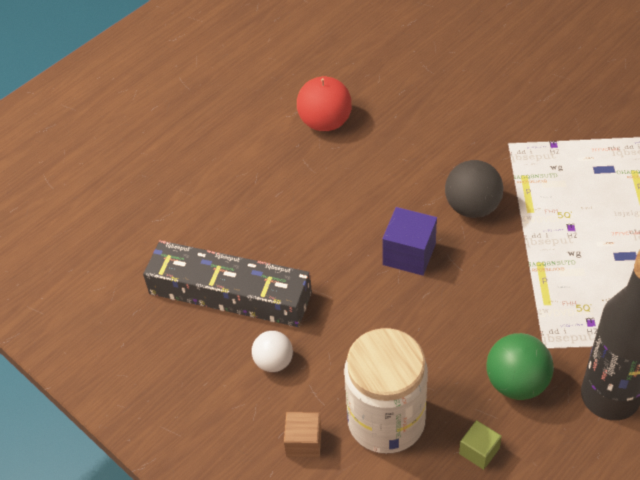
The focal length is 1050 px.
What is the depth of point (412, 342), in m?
0.983
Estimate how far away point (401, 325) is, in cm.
113.5
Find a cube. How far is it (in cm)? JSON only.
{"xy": [480, 444], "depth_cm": 101.1}
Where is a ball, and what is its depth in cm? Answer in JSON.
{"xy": [272, 351], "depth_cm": 107.7}
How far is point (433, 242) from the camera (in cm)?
118.4
